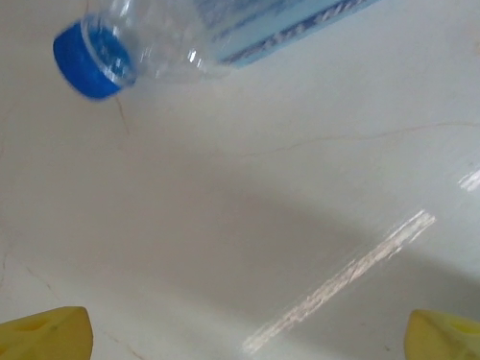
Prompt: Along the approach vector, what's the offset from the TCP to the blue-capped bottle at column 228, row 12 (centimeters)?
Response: 6.3

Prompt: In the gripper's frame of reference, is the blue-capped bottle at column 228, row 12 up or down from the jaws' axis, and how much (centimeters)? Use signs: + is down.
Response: -7.0

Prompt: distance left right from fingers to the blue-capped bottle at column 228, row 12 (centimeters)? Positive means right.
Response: -0.7

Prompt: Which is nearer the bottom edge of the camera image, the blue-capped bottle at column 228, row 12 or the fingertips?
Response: the fingertips

